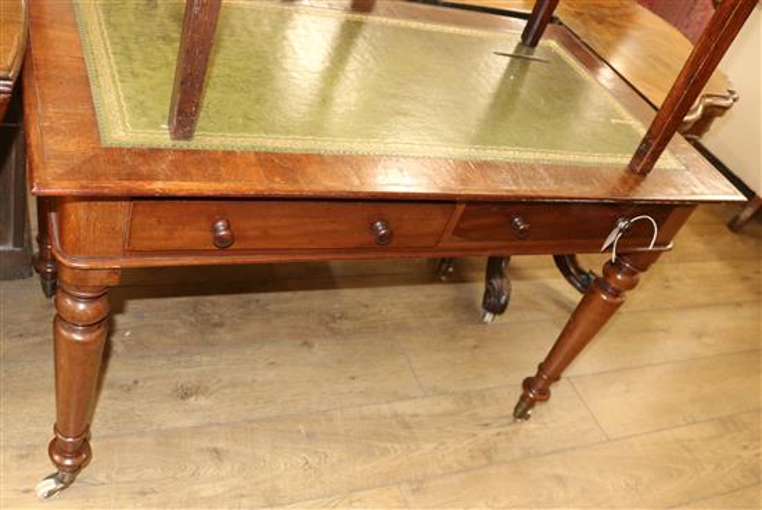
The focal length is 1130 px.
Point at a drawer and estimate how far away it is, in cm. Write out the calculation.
Location: (284, 225)
Edges: (129, 227), (448, 219)
Size in the image = √((448 - 129)² + (227 - 219)²) = 319 px
True size ≈ 55.9 cm
Depth = focal length · true size / size in the image = 1130 · 55.9 / 319 = 198.0 cm
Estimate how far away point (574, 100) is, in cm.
242.6
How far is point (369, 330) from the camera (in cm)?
293.7
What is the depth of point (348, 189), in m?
1.918
